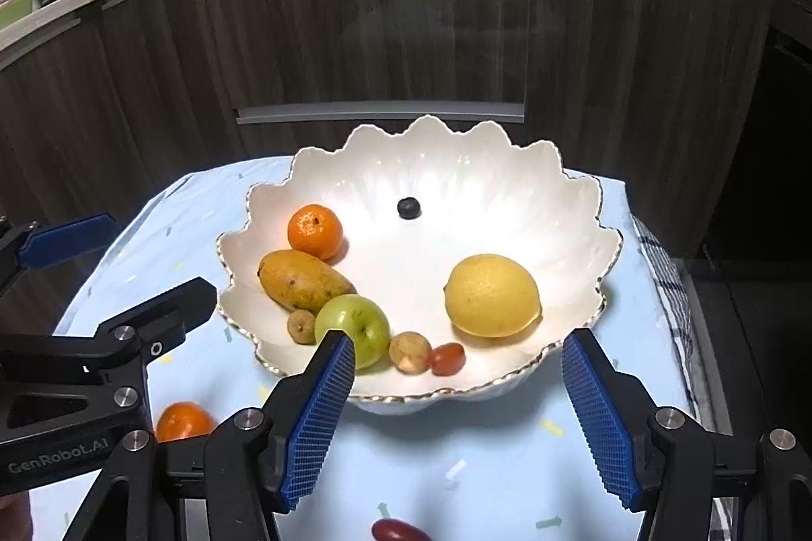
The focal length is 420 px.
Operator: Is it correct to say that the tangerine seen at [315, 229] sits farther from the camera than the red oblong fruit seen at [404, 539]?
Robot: yes
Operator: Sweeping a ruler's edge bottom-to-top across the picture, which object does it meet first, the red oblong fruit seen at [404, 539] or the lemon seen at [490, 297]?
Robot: the red oblong fruit
